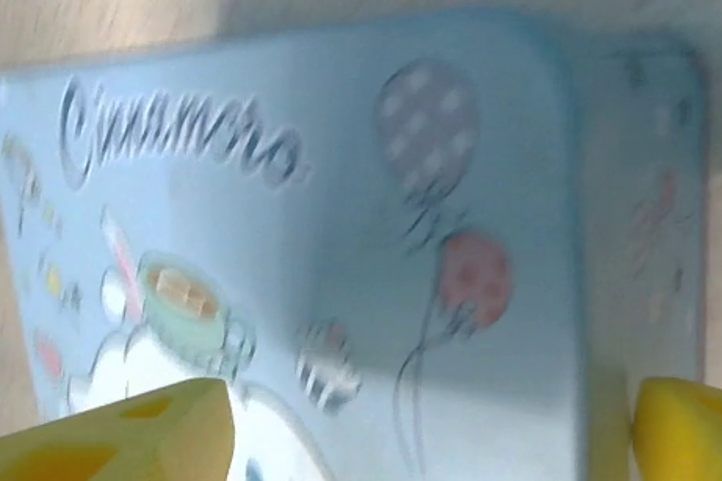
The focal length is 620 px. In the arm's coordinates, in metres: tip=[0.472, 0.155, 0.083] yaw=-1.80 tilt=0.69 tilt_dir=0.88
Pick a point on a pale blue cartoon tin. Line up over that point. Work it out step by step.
Pale blue cartoon tin: at (422, 229)
Where the gripper would land: (438, 402)
Error right in the picture ≈ -0.002 m
Error up in the picture ≈ 0.027 m
Picture right, in the arm's axes = (cos(yaw), sin(yaw)) = (cos(-1.80), sin(-1.80)) = (-0.227, -0.974)
Picture up, in the arm's axes = (-sin(yaw), cos(yaw)) = (0.974, -0.227)
Move = error right × picture right + error up × picture up = -0.002 × (-0.227, -0.974) + 0.027 × (0.974, -0.227) = (0.027, -0.004) m
Goal = tip + move = (0.472, 0.155) + (0.027, -0.004) = (0.499, 0.151) m
Distance to move = √(0.027² + (-0.004)²) = 0.027 m
Lined up before the move (within 0.02 m)? 0.027 ≥ 0.02, so no
